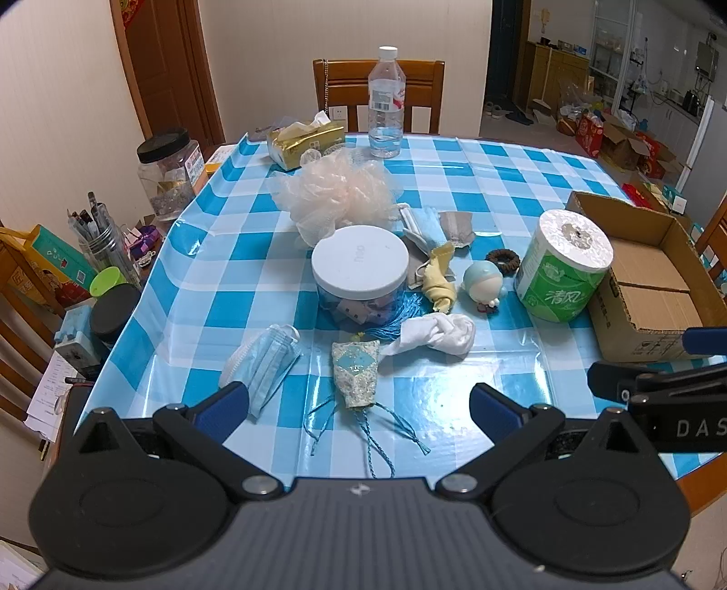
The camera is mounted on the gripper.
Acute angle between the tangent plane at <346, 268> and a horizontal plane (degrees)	0°
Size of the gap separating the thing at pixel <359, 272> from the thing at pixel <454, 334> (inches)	0.8 in
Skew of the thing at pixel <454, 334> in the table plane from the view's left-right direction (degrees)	5°
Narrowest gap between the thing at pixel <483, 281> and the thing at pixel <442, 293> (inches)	0.4 in
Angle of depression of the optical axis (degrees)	50°
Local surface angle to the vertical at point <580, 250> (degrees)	89°
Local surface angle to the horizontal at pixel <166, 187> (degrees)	85°
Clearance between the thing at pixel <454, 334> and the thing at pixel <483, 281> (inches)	1.6 in
